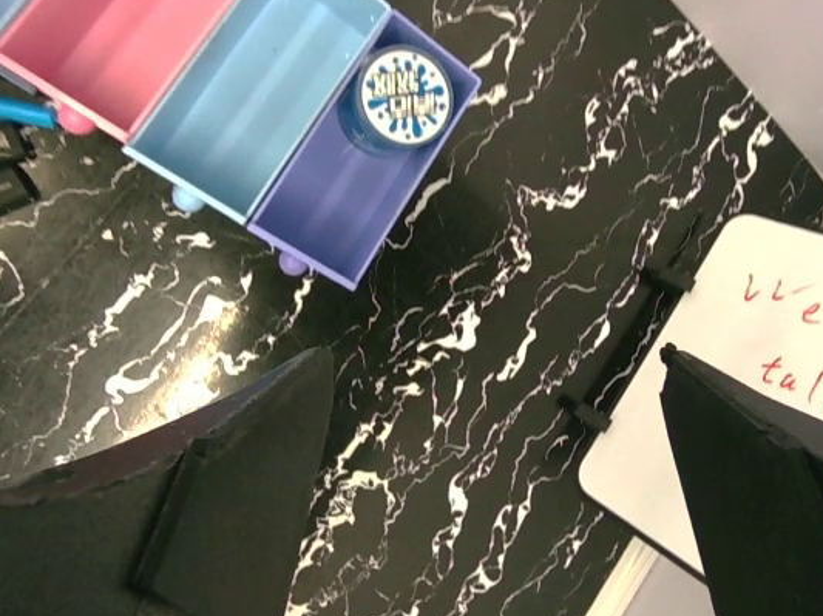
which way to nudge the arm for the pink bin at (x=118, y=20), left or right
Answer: left
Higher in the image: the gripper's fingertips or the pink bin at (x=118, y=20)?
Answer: the pink bin at (x=118, y=20)
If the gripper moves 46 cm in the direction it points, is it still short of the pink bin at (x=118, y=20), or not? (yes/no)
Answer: no
